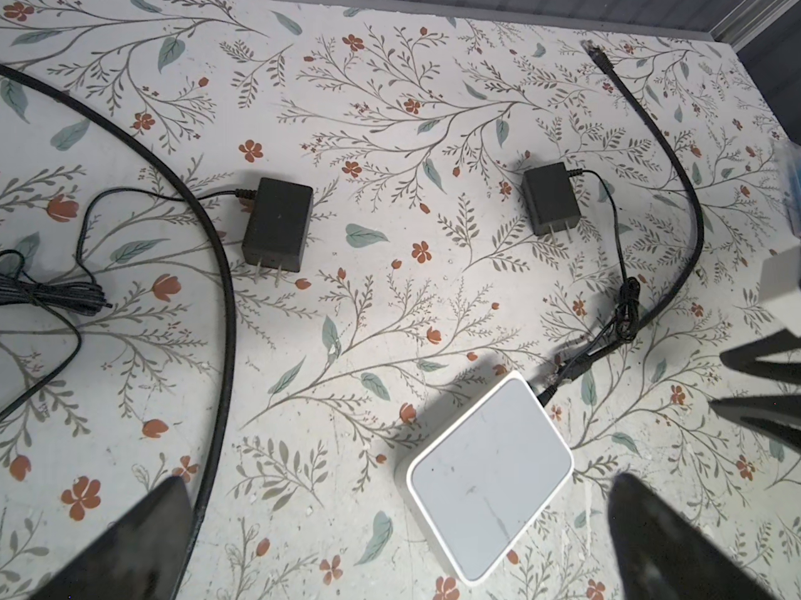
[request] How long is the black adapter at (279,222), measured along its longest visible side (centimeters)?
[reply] I'd guess 5.3 cm.
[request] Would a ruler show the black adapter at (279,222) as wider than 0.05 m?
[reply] No.
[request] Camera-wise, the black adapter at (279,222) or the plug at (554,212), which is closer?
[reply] Looks like the black adapter.
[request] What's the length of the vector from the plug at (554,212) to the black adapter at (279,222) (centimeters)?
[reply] Somewhere around 22.2 cm.
